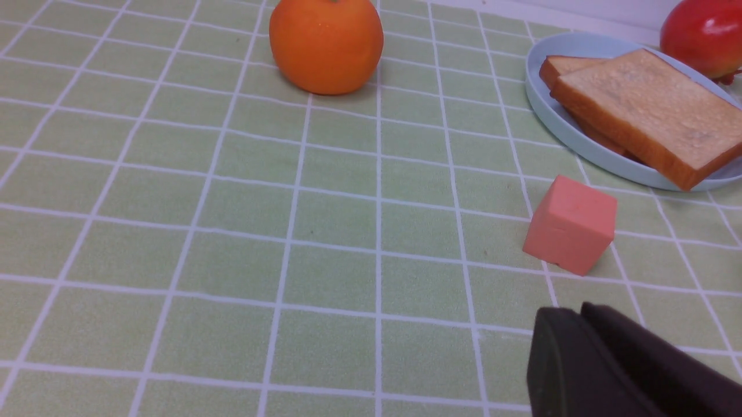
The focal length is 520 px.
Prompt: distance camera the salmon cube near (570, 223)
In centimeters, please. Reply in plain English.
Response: Along the camera's viewing axis, the salmon cube near (570, 223) is 27.9 cm out.

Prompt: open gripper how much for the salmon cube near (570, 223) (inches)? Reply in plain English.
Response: To grasp the salmon cube near (570, 223), the gripper must open about 1.6 in.

